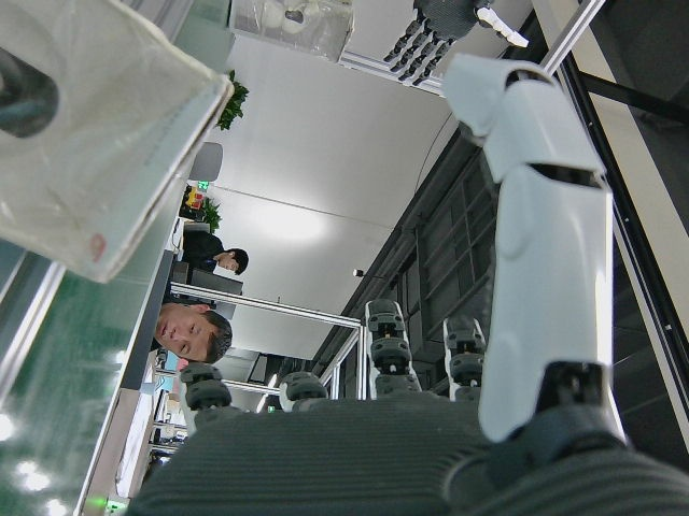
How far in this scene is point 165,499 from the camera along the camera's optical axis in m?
0.08

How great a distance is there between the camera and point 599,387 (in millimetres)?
84

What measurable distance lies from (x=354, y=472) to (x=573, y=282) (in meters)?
0.05

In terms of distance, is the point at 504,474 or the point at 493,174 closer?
the point at 504,474

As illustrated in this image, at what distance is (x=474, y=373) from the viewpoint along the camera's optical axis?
0.678ft

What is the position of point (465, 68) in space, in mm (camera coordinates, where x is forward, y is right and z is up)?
(120, 29, 47)

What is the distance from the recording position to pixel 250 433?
0.312 ft

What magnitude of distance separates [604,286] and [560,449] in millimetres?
31

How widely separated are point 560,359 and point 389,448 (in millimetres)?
34

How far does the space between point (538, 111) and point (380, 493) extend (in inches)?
3.20

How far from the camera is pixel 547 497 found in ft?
0.24

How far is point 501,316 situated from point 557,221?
2.0cm

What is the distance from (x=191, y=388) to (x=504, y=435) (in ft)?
0.53

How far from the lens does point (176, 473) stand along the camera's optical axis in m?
0.09

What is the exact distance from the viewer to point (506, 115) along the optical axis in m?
0.11

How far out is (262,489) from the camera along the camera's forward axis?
82 mm

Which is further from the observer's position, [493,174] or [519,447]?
[493,174]

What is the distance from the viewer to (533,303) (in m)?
0.09

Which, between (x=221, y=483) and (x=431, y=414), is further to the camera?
(x=431, y=414)

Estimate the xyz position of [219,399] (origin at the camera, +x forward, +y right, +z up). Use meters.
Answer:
(0.218, -0.055, -0.060)

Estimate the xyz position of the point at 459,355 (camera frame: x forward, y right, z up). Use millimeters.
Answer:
(210, 48, -39)
